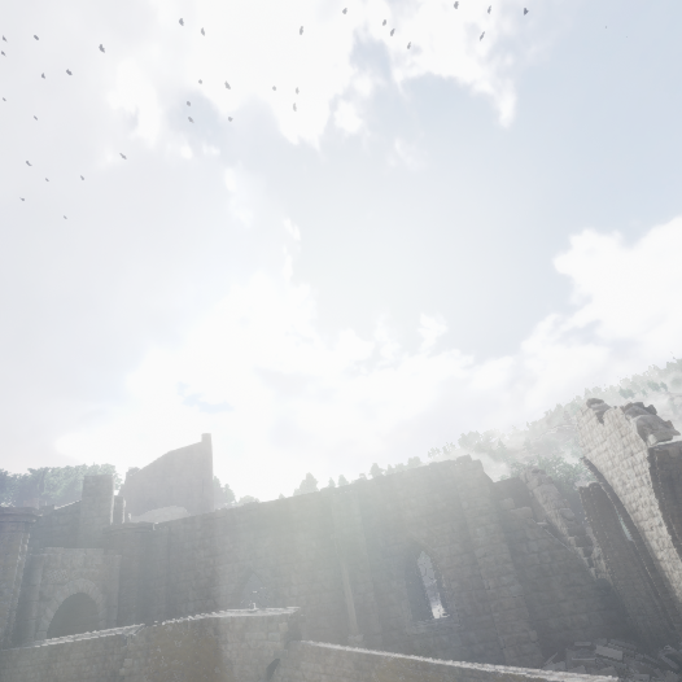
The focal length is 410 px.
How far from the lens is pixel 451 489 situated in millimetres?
18610

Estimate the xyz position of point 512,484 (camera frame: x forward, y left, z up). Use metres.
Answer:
(27.17, -10.68, -9.10)

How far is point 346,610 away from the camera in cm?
1711

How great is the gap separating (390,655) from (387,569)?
991 cm

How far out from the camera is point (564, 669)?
46.6 ft

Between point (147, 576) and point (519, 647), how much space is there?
1606 cm

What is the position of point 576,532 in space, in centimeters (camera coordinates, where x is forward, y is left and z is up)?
(2066, -1103, -911)

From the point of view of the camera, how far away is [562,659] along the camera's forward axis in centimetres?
1489

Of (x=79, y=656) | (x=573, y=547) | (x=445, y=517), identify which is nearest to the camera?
(x=79, y=656)

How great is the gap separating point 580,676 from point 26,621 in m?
16.2

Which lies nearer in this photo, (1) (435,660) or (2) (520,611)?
(1) (435,660)

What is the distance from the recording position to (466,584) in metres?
17.0

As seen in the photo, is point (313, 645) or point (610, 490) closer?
point (313, 645)

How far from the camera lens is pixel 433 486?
18.8 m

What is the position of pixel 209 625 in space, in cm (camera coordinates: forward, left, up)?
(963, 313, -671)

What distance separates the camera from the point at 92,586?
54.2 ft

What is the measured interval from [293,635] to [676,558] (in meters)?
10.0

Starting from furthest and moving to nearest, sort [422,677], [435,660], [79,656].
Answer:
[79,656]
[435,660]
[422,677]

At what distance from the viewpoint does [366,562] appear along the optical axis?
58.2 ft

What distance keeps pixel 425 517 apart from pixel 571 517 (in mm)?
8017

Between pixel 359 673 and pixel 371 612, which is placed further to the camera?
pixel 371 612

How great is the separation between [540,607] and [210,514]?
14.5 m

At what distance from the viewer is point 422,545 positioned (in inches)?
704
